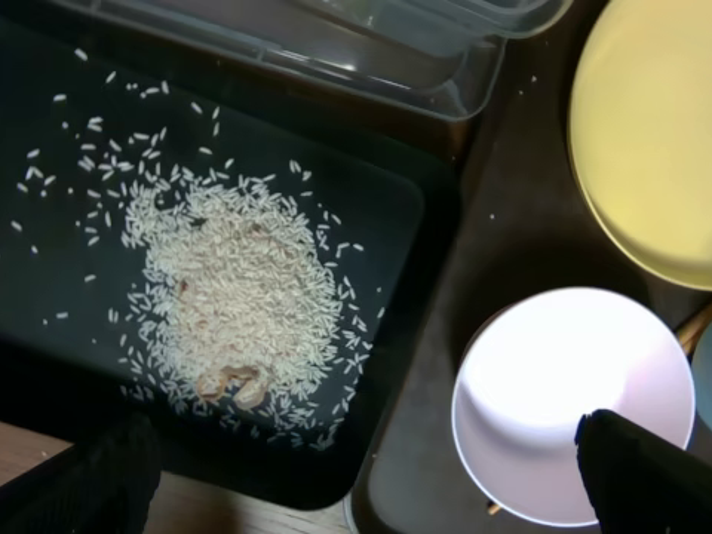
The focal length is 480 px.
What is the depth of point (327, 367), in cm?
27.3
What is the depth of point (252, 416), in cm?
27.2
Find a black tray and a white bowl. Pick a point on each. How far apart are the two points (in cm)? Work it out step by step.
Black tray: at (33, 383), depth ≈ 25.6 cm
White bowl: at (574, 353), depth ≈ 27.8 cm
Offset in the image plane ≈ 30.0 cm
Depth offset = 27.8 - 25.6 = 2.2 cm
Total distance = √(offset in the image plane² + depth offset²) = √(30.0² + 2.2²) = 30.1 cm
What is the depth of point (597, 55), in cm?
26.0
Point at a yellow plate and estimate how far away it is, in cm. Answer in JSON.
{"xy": [703, 104], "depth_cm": 27.1}
